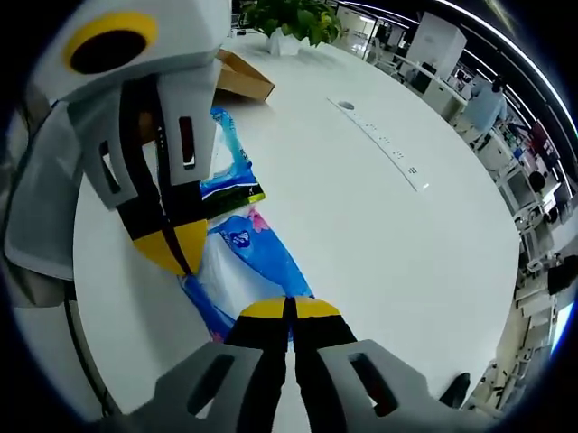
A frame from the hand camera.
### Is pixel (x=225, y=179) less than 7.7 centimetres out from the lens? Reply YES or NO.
NO

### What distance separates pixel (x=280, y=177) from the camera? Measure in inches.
around 9.6 inches

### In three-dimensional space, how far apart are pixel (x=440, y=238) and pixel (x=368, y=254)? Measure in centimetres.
around 15.5 centimetres

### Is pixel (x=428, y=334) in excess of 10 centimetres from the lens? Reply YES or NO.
YES

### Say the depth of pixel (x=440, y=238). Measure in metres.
around 0.237 metres

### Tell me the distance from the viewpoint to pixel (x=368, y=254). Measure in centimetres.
around 21.0 centimetres

